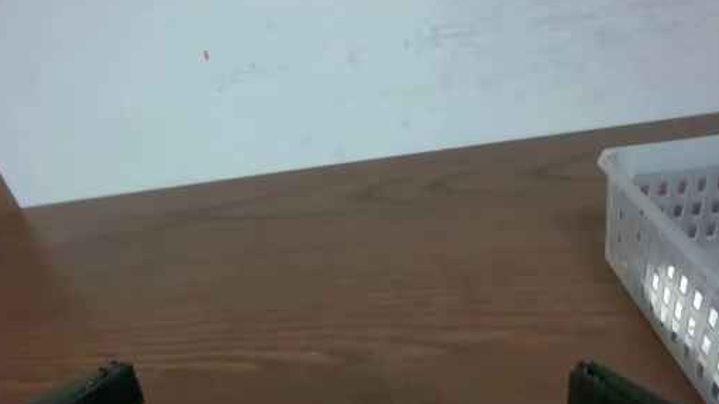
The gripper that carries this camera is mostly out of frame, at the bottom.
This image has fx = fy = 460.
The distance separating the basket near <701, 224> from the fingertips is 375 mm.
